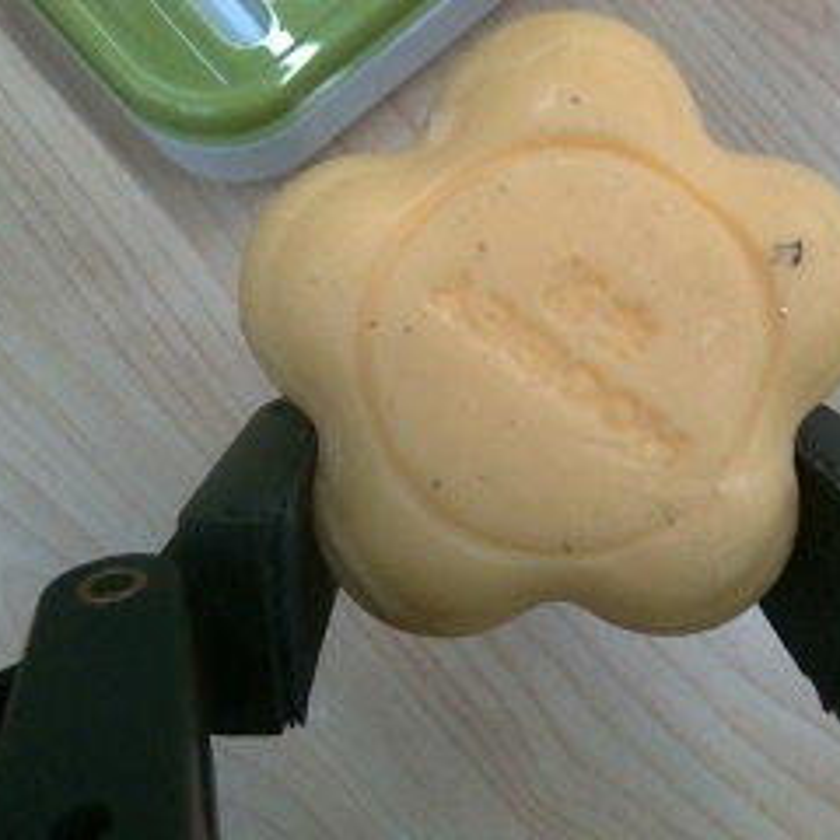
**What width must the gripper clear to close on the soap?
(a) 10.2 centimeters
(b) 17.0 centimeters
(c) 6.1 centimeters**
c

